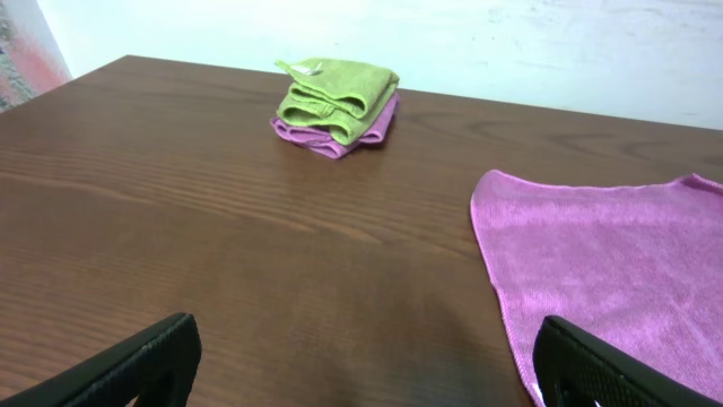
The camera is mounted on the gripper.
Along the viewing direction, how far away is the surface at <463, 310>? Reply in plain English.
That's 11.1 in.
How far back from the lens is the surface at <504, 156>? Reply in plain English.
Maybe 17.9 in.
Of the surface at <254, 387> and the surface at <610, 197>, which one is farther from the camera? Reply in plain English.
Farther: the surface at <610, 197>
